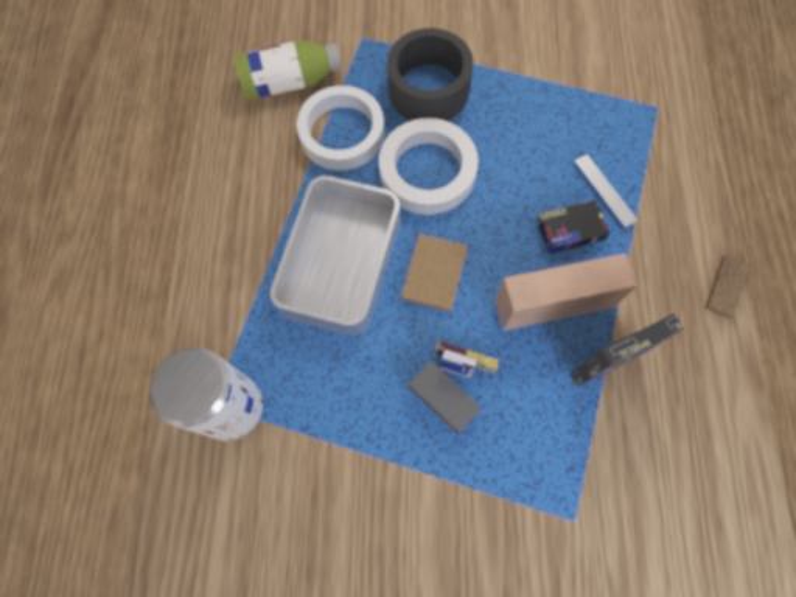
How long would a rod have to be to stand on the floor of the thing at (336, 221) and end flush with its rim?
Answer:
4 cm.
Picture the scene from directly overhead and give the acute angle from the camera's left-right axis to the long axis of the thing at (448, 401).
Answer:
44 deg.
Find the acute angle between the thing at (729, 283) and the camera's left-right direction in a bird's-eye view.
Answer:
64 deg.
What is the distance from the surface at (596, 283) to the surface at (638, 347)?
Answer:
8 cm.
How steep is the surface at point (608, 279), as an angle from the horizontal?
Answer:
0 deg.
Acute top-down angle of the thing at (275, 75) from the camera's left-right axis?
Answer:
15 deg.
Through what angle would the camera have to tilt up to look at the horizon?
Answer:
71 deg.
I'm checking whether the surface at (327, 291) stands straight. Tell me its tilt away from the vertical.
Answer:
90 deg.
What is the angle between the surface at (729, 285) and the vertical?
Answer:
90 deg.
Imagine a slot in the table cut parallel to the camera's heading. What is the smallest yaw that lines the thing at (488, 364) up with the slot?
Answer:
67 deg.
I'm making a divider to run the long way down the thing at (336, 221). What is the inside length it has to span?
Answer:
15 cm.
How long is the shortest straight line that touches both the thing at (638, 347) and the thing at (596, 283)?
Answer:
4 cm.
